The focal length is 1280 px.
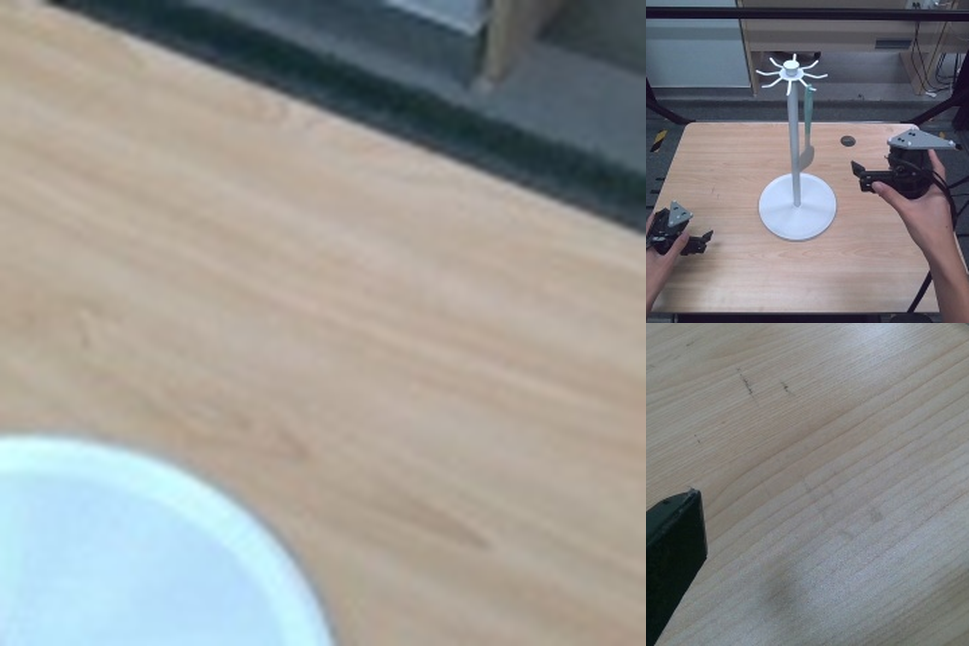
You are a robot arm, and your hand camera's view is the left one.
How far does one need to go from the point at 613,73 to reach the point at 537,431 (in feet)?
4.436

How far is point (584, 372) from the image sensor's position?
49.3 centimetres

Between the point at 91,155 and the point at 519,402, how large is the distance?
22.7 centimetres

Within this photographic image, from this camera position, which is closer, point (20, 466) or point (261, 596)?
point (261, 596)

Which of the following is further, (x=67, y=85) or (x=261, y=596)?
(x=67, y=85)

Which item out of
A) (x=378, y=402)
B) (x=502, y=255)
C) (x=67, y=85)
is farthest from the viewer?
(x=67, y=85)

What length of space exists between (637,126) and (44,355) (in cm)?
129.3

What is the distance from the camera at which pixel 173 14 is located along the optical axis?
5.876 feet

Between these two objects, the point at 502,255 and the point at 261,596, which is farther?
the point at 502,255

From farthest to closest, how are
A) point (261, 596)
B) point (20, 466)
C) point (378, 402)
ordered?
point (378, 402) → point (20, 466) → point (261, 596)

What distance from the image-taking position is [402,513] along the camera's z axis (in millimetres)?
440

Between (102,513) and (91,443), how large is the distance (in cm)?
3.1

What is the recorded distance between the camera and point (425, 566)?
0.425 metres

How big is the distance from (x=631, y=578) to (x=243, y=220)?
0.225 meters

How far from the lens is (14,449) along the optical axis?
17.21 inches

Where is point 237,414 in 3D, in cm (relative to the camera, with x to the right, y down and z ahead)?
(-3.1, 3.3, 47.0)

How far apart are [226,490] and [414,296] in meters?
0.124

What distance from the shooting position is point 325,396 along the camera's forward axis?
0.478 meters

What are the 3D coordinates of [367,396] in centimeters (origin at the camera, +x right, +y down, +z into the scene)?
(1.7, 2.8, 47.9)

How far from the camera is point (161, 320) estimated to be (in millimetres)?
503

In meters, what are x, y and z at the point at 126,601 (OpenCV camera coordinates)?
(-0.061, 0.086, 0.396)

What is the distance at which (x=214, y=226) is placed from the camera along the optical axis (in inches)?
21.39

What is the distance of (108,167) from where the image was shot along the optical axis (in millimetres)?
570
